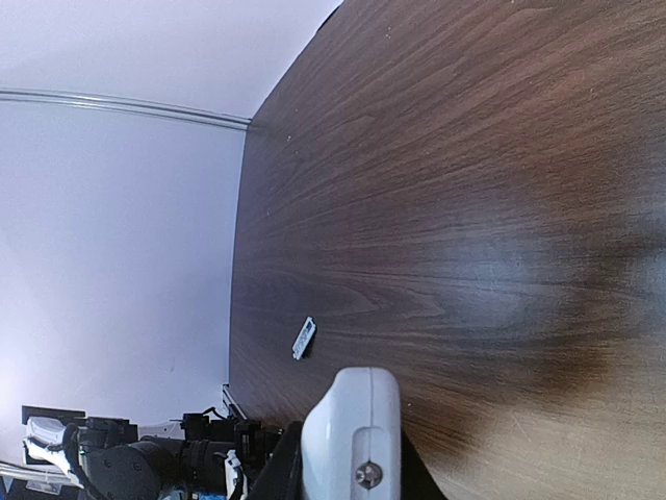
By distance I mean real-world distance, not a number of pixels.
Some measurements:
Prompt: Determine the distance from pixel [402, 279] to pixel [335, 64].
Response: ~32.1 centimetres

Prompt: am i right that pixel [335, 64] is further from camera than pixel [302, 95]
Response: no

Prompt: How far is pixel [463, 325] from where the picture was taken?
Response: ~22.1 centimetres

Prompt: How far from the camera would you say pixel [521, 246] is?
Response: ~18.8 centimetres

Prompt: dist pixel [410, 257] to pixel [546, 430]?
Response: ~16.5 centimetres

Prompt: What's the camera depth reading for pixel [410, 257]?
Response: ~27.7 centimetres

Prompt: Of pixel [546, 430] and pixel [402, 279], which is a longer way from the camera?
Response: pixel [402, 279]

